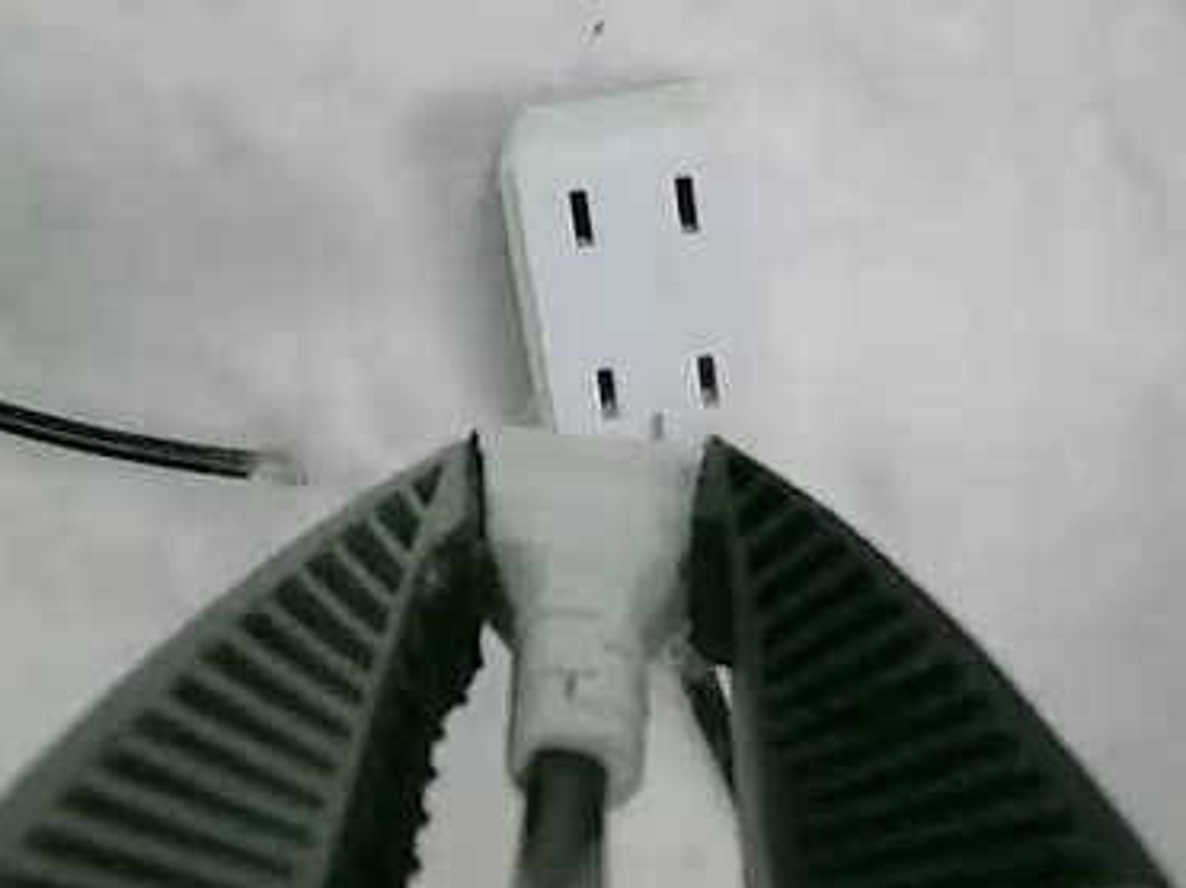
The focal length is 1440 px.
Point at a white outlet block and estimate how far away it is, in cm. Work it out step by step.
Position in the image: (631, 279)
Edges: (516, 280), (740, 244)
Apparent size = √((740 - 516)² + (280 - 244)²) = 227 px
True size ≈ 2.8 cm
Distance from the camera = focal length · true size / apparent size = 1440 · 2.8 / 227 = 17.8 cm
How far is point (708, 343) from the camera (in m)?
0.175
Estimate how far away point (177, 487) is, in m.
0.204
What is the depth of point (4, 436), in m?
0.202
